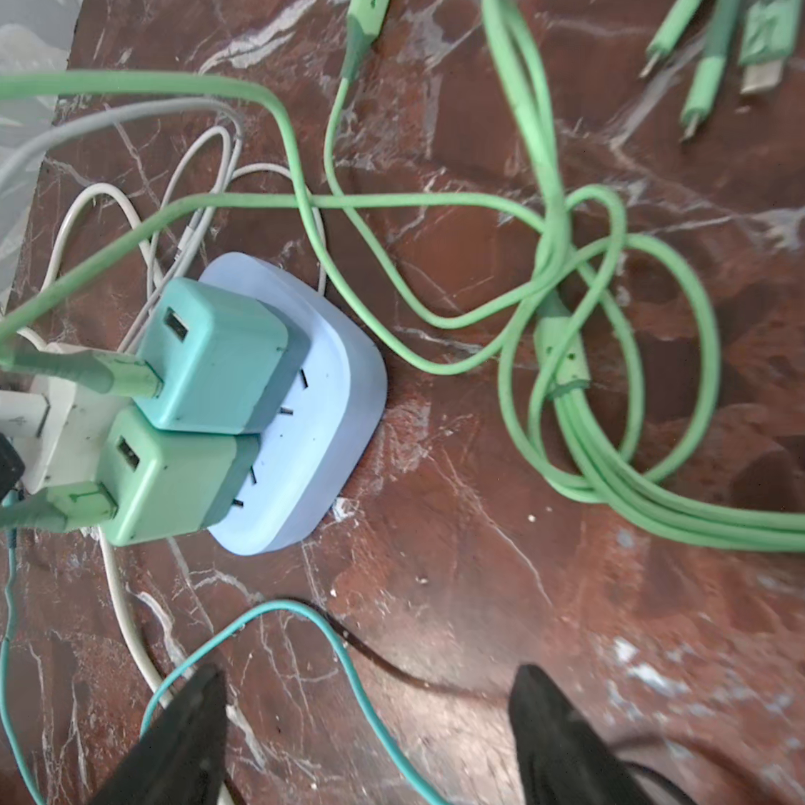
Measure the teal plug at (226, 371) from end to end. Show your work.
Actual span ≈ 4.9 cm
Edge pixels: (143, 339), (284, 394)
Span in pixels = √((284 − 143)² + (394 − 339)²) = 151 px
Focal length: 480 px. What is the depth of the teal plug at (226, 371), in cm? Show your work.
Distance from the camera = focal length × actual span / span in pixels = 480 × 4.9 / 151 = 15.6 cm
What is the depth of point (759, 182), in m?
0.131
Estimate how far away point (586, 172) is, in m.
0.156
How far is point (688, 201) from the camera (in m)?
0.140
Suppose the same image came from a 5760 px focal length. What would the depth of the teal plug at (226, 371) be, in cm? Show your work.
Distance from the camera = focal length × actual span / span in pixels = 5760 × 4.9 / 151 = 186.9 cm
